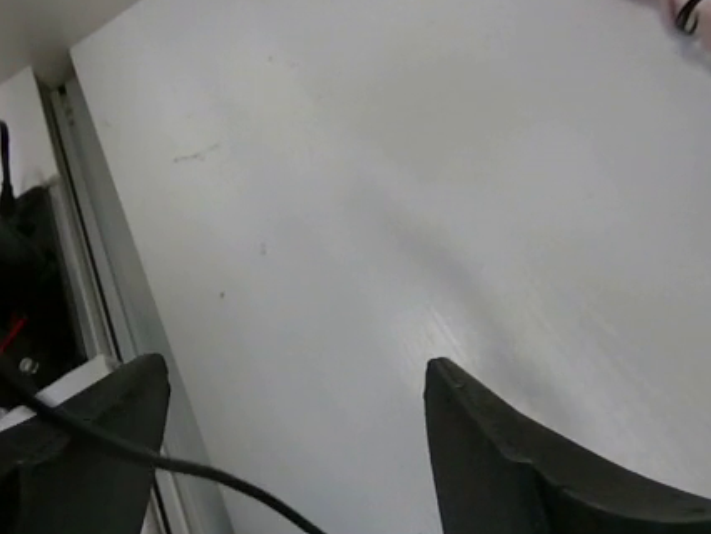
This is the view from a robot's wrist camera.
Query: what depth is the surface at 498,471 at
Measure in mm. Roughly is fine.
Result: Around 91 mm
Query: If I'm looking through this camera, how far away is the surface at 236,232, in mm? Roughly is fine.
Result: Around 444 mm
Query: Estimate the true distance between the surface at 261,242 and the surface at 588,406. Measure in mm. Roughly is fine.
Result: Around 225 mm
